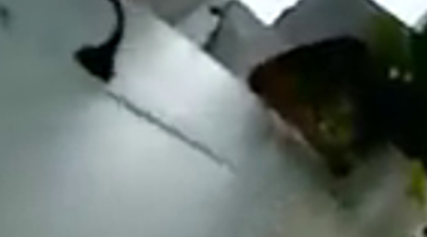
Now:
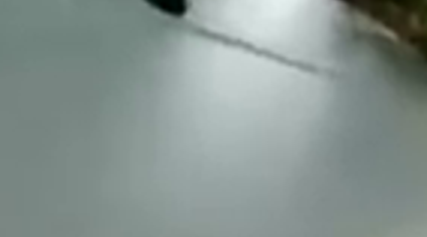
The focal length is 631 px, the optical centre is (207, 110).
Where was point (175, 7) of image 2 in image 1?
[103, 73]
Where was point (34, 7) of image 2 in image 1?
out of view
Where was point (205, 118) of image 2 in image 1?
[115, 189]
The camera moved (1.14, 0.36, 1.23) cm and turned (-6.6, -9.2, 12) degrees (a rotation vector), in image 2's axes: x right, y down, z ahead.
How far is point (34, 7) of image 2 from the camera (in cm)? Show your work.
In image 1: out of view, so can't triangulate
Estimated depth ≈ 35.3 cm
